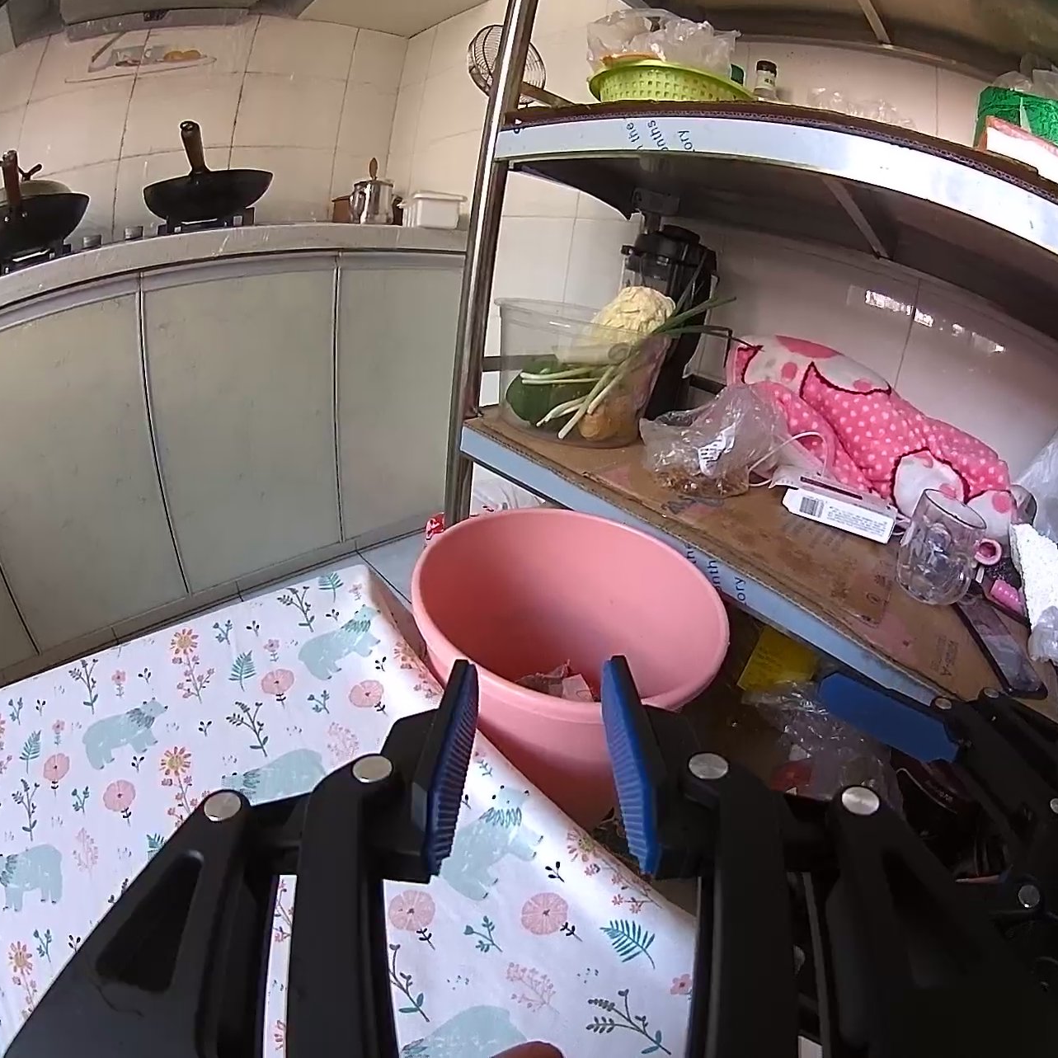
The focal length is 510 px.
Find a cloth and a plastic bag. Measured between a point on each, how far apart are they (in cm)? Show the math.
Cloth: at (874, 441), depth ≈ 53.2 cm
Plastic bag: at (704, 453), depth ≈ 46.7 cm
Offset in the image plane ≈ 26.4 cm
Depth offset = 53.2 - 46.7 = 6.5 cm
Distance = sqrt(offset in the image plane^2 + depth offset^2) = sqrt(26.4^2 + 6.5^2) = 27.2 cm
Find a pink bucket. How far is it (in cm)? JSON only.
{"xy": [516, 594], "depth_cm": 45.8}
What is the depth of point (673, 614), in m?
0.412
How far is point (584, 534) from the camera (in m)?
0.446
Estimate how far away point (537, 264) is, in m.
0.972
